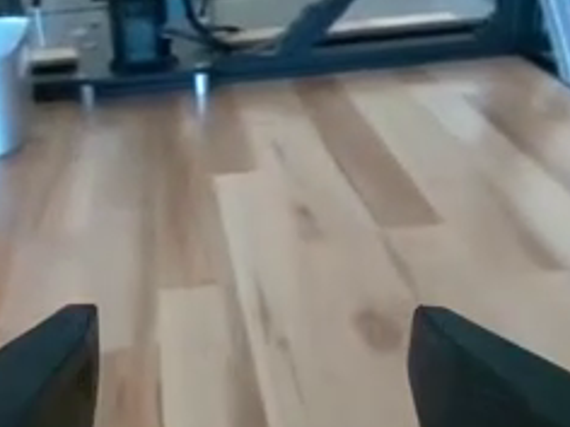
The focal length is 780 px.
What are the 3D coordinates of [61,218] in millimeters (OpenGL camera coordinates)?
(-149, -3, -508)

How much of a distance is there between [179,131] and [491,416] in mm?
568

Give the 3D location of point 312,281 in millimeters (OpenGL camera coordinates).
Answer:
(14, -37, -437)

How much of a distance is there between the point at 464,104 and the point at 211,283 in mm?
328

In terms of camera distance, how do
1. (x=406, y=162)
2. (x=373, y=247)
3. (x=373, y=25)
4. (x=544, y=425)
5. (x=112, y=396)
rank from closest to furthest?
(x=544, y=425)
(x=112, y=396)
(x=373, y=247)
(x=406, y=162)
(x=373, y=25)

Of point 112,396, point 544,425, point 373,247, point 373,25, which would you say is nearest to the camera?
point 544,425

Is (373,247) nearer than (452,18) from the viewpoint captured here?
Yes

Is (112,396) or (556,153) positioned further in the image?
(556,153)

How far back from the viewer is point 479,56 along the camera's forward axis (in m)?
0.78

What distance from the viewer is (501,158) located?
1.883ft

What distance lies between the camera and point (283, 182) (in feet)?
1.80

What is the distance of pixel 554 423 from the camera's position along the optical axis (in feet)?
0.25

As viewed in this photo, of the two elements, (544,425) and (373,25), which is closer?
(544,425)

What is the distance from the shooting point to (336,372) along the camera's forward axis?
1.204 ft

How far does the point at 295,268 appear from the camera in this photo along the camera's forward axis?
0.45 m

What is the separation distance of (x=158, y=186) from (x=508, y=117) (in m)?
0.29

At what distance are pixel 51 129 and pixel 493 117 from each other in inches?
14.37

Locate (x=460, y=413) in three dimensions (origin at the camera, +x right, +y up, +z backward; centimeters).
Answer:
(2.0, -2.3, -9.5)

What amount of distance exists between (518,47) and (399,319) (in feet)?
1.53

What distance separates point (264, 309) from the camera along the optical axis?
16.29 inches

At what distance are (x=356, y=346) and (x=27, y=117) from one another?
39.3 centimetres

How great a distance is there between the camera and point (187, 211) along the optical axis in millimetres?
515

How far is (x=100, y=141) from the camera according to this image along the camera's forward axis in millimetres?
628
